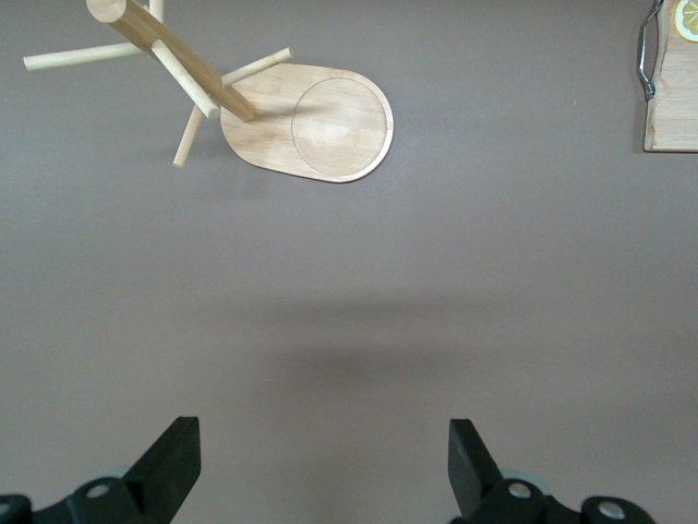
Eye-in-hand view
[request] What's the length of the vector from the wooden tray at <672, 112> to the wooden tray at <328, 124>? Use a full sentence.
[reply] Taking depth into account, the wooden tray at <672, 112> and the wooden tray at <328, 124> are 16.1 inches apart.
